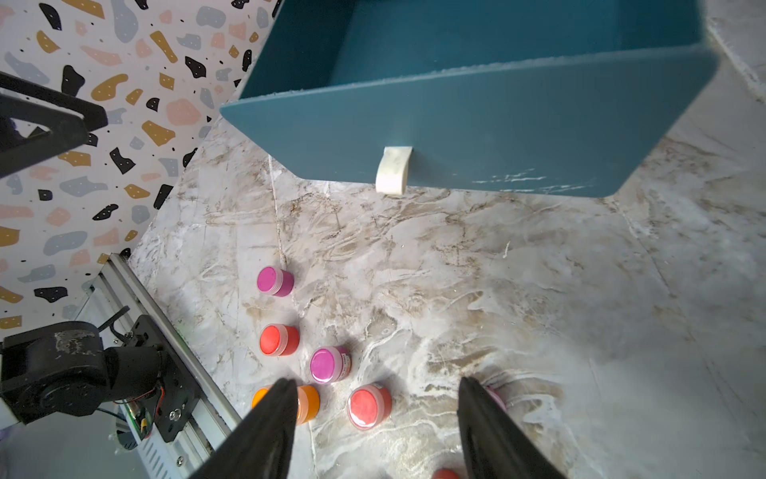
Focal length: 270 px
the magenta can near (275,280) side relative to gripper (left/right) ... Left.
camera depth of the magenta can near (275,280) ... 13in.
